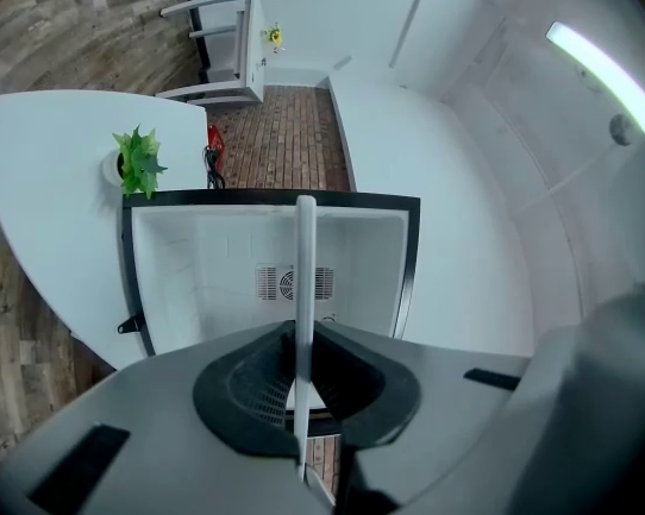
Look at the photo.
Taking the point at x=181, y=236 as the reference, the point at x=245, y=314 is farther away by 146 millimeters.
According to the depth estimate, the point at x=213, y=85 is 750 millimeters from the camera.
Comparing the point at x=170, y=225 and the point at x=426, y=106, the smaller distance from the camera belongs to the point at x=170, y=225.
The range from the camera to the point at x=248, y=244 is 416 millimeters.
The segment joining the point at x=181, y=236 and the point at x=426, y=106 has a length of 2573 millimeters.
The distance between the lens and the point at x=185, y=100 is 989 millimeters.
